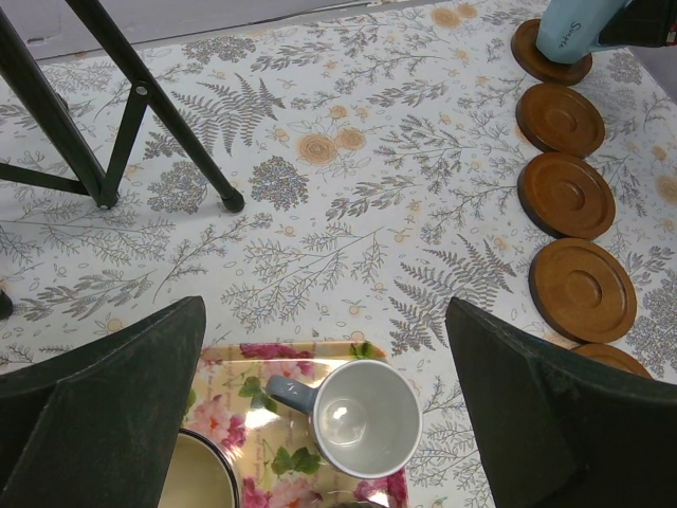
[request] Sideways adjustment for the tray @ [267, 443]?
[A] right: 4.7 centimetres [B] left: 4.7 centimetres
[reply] B
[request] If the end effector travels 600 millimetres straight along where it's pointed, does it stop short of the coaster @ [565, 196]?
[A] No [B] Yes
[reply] A
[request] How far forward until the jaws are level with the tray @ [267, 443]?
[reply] 1.0 centimetres.
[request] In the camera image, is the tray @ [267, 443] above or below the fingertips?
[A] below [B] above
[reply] A
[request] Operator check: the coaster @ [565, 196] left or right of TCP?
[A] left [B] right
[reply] B
